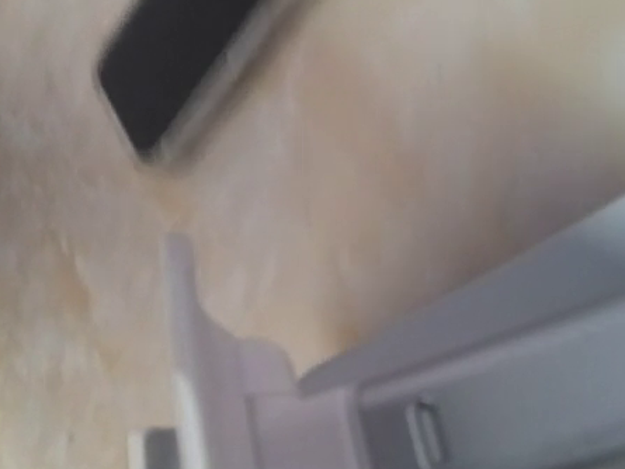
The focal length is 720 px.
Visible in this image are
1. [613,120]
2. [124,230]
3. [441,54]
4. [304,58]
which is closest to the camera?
[613,120]

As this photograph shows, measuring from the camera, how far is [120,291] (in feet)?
0.743

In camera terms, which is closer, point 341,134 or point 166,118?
point 341,134

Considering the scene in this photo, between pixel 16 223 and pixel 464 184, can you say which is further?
pixel 16 223

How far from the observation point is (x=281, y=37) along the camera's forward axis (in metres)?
0.208

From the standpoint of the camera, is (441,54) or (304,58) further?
(304,58)

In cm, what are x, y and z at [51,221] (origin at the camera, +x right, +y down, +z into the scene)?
(-10.2, -0.5, 26.8)

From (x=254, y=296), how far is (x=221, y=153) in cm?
4.9

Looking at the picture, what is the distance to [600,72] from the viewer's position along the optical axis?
0.142 metres

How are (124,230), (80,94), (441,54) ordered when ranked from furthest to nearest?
(80,94)
(124,230)
(441,54)

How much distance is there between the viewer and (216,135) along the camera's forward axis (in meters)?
0.215

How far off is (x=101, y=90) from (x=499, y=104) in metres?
0.151

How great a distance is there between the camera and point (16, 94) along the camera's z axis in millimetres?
323

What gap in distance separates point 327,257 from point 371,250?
0.043 feet

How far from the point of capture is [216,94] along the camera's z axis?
8.23 inches

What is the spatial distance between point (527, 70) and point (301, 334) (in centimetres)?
8.1

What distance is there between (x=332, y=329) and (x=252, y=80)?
0.084 metres

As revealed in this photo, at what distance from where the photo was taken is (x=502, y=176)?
151mm

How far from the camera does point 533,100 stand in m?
0.150

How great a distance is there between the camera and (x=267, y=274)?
0.187 metres

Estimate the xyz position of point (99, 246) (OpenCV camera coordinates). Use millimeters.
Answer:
(-74, 4, 241)

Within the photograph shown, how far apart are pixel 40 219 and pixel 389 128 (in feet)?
0.538

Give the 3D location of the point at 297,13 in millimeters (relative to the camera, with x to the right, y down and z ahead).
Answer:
(-4, -65, 206)
